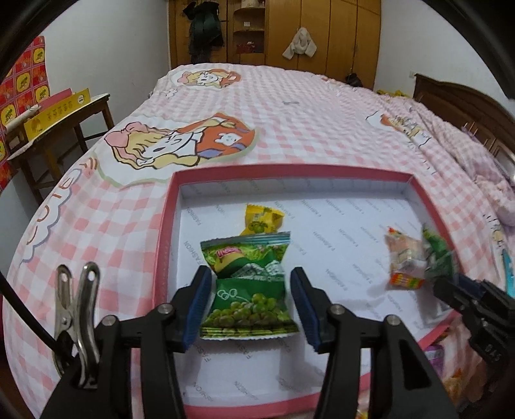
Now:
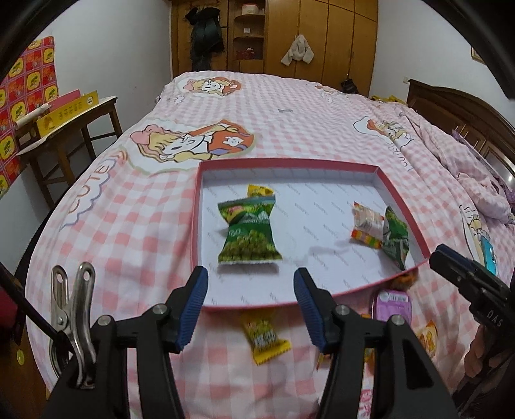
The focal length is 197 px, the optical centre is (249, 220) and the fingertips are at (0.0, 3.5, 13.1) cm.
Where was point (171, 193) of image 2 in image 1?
[140, 218]
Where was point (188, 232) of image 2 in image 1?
[155, 282]
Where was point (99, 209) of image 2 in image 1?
[56, 240]
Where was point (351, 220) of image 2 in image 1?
[386, 252]
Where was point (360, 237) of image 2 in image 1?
[401, 281]
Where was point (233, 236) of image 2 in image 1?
[225, 299]
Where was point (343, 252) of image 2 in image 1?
[377, 304]
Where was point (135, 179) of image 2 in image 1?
[103, 193]
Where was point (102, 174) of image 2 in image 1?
[65, 190]
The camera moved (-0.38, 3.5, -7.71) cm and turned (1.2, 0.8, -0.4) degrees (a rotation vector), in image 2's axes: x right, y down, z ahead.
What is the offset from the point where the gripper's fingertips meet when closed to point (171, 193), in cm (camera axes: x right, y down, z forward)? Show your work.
In image 1: (140, 218)
Lens distortion: too large to triangulate
Estimated depth ≈ 23.9 cm
Right of the camera ≈ -10.0 cm
Down from the camera ≈ -3.4 cm
Offset = (right, down, depth) - fingertips = (-10.0, -3.4, 23.9) - (0.0, 3.5, 13.1) = (-10.0, -6.9, 10.8) cm
Would the fingertips close on that exact spot? no
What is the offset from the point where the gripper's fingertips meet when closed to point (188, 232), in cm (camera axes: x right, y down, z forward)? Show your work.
In image 1: (155, 282)
Lens distortion: too large to triangulate
Estimated depth ≈ 19.8 cm
Right of the camera ≈ -6.3 cm
Down from the camera ≈ 1.2 cm
Offset = (right, down, depth) - fingertips = (-6.3, 1.2, 19.8) - (0.0, 3.5, 13.1) = (-6.3, -2.3, 6.7) cm
Would the fingertips close on that exact spot? no
